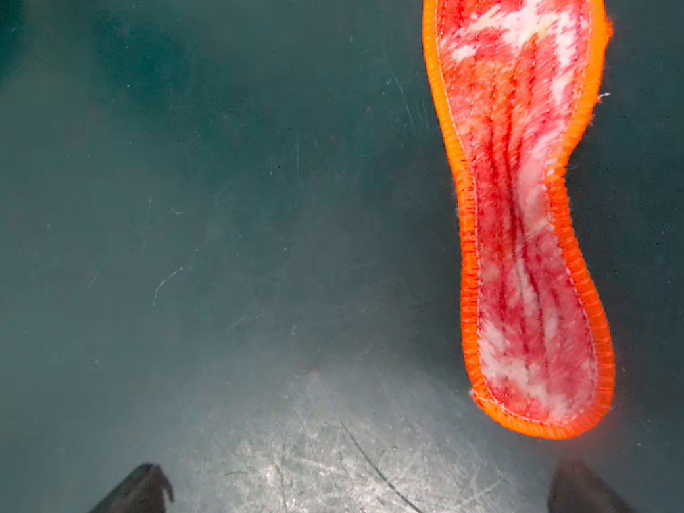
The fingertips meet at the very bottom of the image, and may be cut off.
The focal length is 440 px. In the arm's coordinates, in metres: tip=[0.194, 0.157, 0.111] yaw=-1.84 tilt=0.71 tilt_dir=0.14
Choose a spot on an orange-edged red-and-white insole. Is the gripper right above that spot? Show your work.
Orange-edged red-and-white insole: pixel (516, 29)
Where the gripper would land: (433, 411)
Error right in the image ≈ 0.042 m
Error up in the image ≈ 0.155 m
Image right, in the arm's axes = (cos(yaw), sin(yaw)) = (cos(-1.84), sin(-1.84)) = (-0.266, -0.964)
Image up, in the arm's axes = (-sin(yaw), cos(yaw)) = (0.964, -0.266)
Move = error right · image right + error up · image up = 0.042 · (-0.266, -0.964) + 0.155 · (0.964, -0.266) = (0.138, -0.082) m
New position = tip + move = (0.194, 0.157) + (0.138, -0.082) = (0.332, 0.075) m
Distance to move = √(0.138² + (-0.082)²) = 0.161 m
Lined up (within 0.02 m)? 0.161 ≥ 0.02, so no
